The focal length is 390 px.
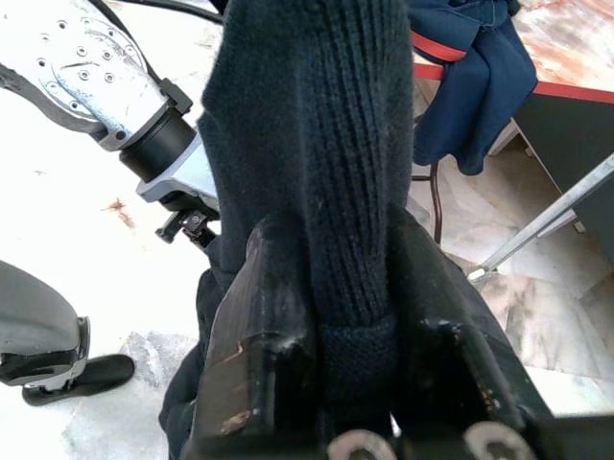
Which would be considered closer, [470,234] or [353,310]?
[353,310]

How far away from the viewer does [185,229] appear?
28.2 cm

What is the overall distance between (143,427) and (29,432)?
0.662 feet

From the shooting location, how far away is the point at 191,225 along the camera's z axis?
0.912 feet

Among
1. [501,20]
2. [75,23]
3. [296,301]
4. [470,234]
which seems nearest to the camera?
[296,301]

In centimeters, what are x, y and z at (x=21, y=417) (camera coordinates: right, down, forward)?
(-54.8, 37.3, 74.5)

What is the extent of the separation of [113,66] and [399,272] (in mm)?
224

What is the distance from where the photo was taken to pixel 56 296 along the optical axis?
404 millimetres

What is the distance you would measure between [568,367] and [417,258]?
1.228m

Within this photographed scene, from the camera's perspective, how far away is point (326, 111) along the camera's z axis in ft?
0.195

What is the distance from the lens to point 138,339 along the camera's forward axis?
0.872 meters

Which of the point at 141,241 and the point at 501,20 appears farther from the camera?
the point at 141,241

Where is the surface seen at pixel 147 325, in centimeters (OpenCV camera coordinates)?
(-36.8, 23.4, 89.3)

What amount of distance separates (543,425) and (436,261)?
3.0 cm

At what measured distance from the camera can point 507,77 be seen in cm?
50.0

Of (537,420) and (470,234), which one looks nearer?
(537,420)

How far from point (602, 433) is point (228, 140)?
93mm

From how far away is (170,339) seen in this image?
2.924ft

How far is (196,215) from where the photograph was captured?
27.8cm

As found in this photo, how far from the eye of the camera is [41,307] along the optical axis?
0.376 meters

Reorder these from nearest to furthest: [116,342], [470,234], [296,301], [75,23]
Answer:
[296,301]
[75,23]
[116,342]
[470,234]

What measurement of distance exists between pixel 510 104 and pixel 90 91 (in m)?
0.511

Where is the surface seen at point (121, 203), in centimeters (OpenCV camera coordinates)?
(-48.9, -5.5, 102.1)
